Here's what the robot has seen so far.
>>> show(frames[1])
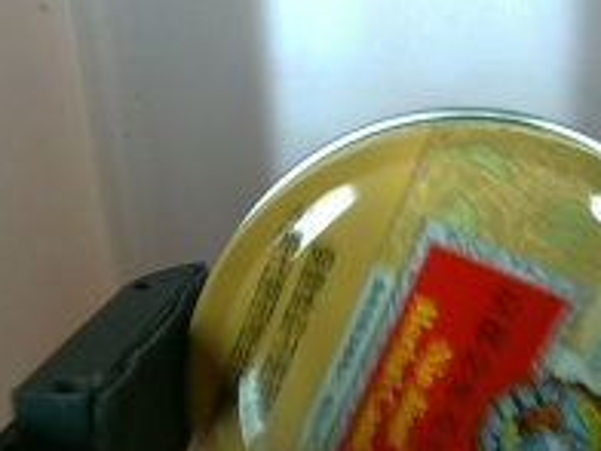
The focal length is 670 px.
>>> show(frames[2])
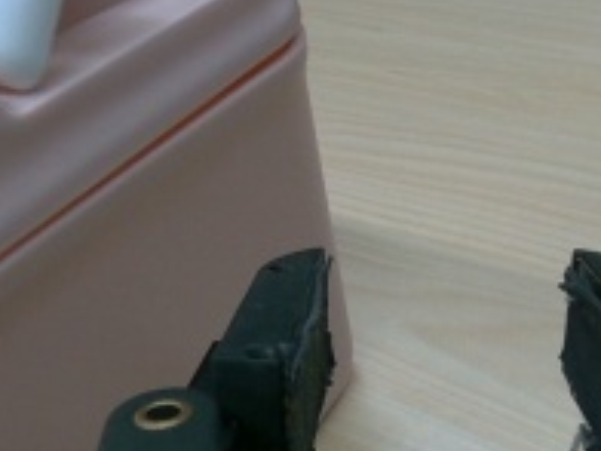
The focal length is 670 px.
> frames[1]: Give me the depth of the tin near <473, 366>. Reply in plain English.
Close to 2.7 in.
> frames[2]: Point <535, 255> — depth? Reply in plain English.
Depth: 10.6 in.
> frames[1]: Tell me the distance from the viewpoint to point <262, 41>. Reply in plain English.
The camera is 5.1 in from point <262, 41>.
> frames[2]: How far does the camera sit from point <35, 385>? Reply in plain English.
Close to 4.8 in.
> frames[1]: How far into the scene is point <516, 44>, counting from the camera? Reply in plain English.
Maybe 4.7 in.
